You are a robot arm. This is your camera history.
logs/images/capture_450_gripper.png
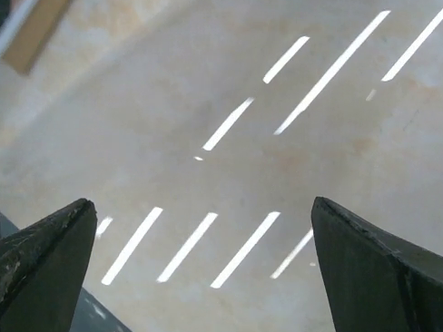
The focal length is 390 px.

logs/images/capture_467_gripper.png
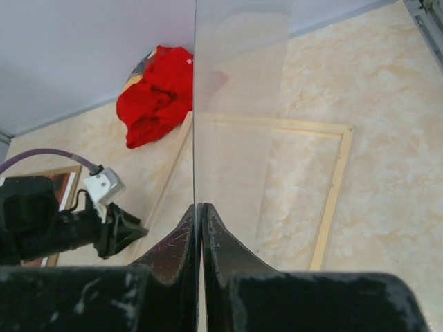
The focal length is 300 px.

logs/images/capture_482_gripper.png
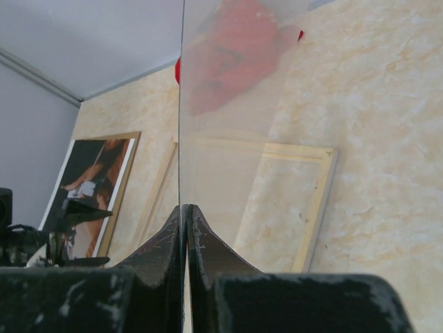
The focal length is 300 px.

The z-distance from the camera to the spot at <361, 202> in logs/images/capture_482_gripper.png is 16.5 inches.
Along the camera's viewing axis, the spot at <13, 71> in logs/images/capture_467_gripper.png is 29.0 inches out.
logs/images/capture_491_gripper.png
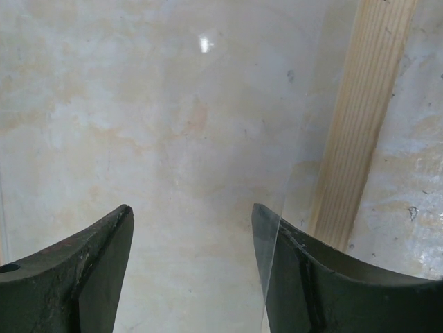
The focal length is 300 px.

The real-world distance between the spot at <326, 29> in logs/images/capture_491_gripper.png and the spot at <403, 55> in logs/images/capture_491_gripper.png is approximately 1.3 inches.
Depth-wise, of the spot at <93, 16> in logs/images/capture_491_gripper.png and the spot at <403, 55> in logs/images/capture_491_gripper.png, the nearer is the spot at <403, 55> in logs/images/capture_491_gripper.png.
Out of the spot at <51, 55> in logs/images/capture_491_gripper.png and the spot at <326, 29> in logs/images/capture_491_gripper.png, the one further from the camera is the spot at <51, 55> in logs/images/capture_491_gripper.png.
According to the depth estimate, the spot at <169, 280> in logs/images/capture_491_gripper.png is 8.4 inches from the camera.
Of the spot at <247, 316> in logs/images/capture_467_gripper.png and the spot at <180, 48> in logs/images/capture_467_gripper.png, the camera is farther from the spot at <180, 48> in logs/images/capture_467_gripper.png.
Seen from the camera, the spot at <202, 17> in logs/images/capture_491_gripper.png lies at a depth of 6.4 inches.
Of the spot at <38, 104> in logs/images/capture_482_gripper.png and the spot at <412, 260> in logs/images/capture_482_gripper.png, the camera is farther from the spot at <38, 104> in logs/images/capture_482_gripper.png.
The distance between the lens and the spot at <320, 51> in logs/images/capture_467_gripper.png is 24.2 inches.
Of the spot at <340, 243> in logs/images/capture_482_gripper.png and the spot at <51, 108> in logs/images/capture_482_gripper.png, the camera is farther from the spot at <51, 108> in logs/images/capture_482_gripper.png.
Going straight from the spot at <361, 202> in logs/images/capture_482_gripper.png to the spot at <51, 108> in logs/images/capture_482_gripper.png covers 36.7 inches.
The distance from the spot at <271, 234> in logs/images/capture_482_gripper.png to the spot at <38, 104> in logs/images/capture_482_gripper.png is 32.9 inches.
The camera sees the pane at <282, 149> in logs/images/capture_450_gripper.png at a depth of 10.9 inches.
